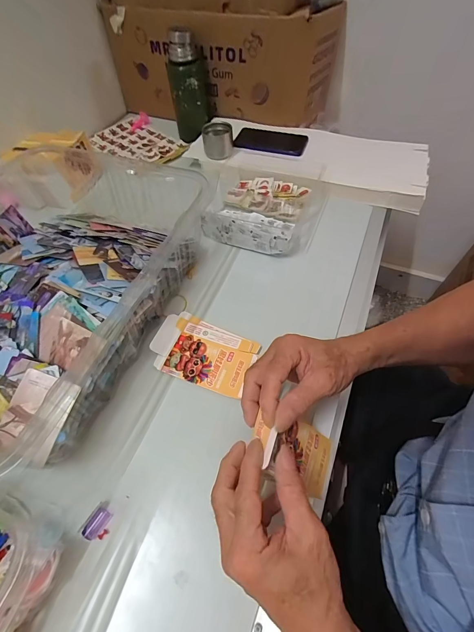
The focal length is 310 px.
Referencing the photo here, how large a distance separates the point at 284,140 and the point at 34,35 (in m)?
0.58

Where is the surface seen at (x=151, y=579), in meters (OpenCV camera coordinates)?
(-0.084, 0.259, 0.305)

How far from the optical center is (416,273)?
1.33 m

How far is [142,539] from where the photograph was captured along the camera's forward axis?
32.5cm

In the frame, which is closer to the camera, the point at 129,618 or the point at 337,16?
the point at 129,618

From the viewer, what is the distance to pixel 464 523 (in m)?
0.23

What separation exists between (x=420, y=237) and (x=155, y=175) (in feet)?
3.94

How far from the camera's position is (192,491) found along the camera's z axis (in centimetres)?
34.2

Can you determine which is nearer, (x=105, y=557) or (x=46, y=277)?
(x=105, y=557)

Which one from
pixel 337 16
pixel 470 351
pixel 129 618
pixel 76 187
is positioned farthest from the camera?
pixel 337 16

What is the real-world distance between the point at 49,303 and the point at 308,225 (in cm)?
45.3

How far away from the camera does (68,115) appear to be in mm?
805

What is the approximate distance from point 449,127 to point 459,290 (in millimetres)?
825

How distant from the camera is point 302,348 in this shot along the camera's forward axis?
311 millimetres

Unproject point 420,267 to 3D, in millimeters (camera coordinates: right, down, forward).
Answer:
(800, -213, 1353)

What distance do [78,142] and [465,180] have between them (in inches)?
47.51

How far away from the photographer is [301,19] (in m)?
0.60

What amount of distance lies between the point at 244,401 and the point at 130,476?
16.6 centimetres

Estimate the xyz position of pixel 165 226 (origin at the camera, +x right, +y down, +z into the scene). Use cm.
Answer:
(-12.3, -15.4, 53.6)

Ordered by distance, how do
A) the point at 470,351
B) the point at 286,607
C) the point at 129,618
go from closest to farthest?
the point at 286,607
the point at 129,618
the point at 470,351

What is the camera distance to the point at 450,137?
3.034 feet

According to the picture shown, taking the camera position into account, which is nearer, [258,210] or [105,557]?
[105,557]

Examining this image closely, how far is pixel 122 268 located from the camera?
42.2 cm
